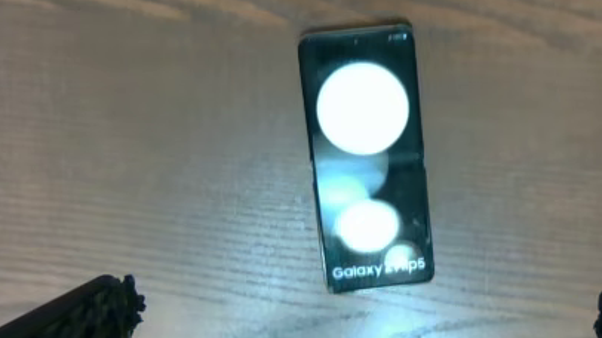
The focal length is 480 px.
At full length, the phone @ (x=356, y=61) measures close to 16.1cm.
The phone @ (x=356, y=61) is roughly 6.9cm across.
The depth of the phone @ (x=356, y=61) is 28.8cm.
